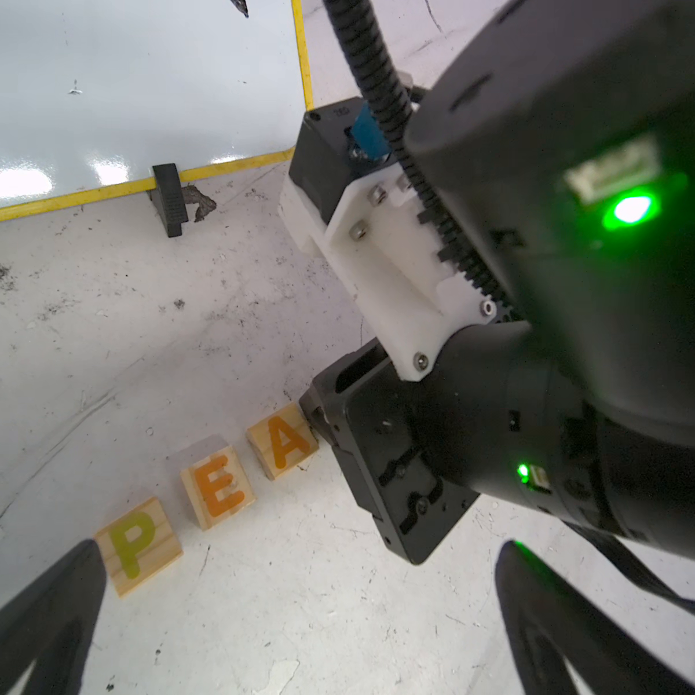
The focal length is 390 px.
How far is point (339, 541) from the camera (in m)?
0.219
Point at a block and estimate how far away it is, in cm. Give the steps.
Position in the image: (138, 544)
Endpoints: (120, 518), (155, 573)
Size in the image = sqrt((155 - 120)^2 + (573 - 518)^2) = 65 px
Physical size: about 2.8 cm
Depth = focal length * physical size / size in the image = 390 * 2.8 / 65 = 16.8 cm
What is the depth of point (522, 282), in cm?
6.5
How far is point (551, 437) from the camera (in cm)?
9.9
